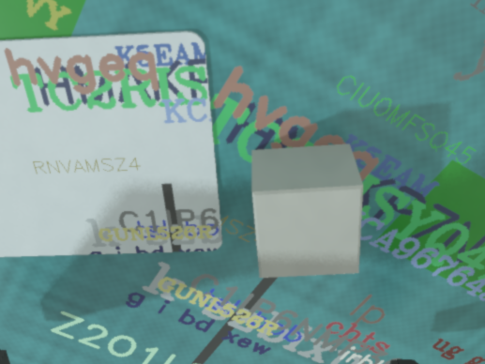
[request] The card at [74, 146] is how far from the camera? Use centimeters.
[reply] Seen from the camera, the card at [74, 146] lies at a depth of 11.2 centimetres.
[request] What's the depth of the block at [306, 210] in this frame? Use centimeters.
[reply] Judging by eye, the block at [306, 210] is 10.1 centimetres from the camera.
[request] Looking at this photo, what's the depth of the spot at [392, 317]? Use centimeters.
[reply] The distance between the lens and the spot at [392, 317] is 14.1 centimetres.
